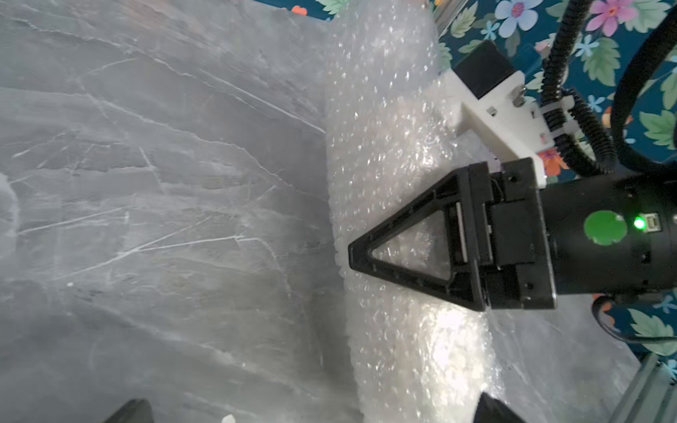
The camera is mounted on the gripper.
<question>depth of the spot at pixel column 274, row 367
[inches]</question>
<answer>9.8 in</answer>
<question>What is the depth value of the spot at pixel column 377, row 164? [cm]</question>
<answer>19.3 cm</answer>
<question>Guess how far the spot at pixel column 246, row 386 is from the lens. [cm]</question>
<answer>23.3 cm</answer>
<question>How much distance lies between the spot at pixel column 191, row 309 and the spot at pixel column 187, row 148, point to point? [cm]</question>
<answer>15.0 cm</answer>
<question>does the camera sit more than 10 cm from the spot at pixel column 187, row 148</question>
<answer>yes</answer>
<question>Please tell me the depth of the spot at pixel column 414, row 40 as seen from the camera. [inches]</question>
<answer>7.4 in</answer>
